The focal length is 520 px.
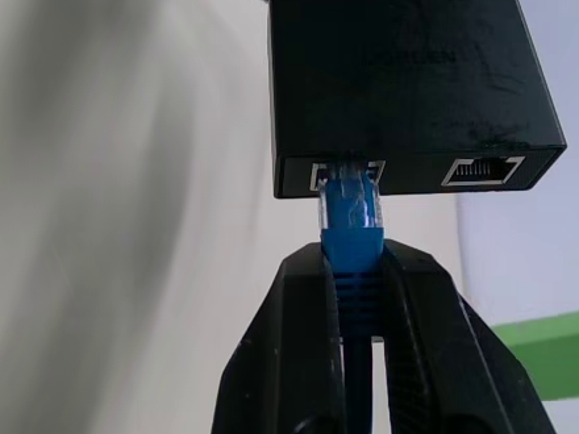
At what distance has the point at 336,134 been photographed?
4.12 inches

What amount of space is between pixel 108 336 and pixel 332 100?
0.114 metres

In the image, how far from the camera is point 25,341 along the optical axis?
0.147 meters

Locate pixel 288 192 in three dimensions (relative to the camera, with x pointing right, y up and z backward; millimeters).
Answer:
(0, 5, -112)

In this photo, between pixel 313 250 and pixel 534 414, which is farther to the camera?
pixel 313 250

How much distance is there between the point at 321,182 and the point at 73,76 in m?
0.125

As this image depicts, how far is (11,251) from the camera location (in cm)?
14.9

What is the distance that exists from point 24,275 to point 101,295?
29 mm

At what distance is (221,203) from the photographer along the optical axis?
0.254 m

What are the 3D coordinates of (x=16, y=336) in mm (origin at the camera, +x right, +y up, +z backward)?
(-76, -33, -144)

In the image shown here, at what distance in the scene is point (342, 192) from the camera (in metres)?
0.102

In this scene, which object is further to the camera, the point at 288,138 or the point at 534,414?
the point at 288,138

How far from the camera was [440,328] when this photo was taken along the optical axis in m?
0.068

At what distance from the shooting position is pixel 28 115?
0.166 m

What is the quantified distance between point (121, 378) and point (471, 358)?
0.139 m

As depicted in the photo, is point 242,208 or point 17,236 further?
point 242,208

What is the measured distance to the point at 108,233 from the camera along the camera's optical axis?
184 millimetres

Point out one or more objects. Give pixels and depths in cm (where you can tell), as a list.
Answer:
- cable (352, 232)
- box (411, 69): 11.1 cm
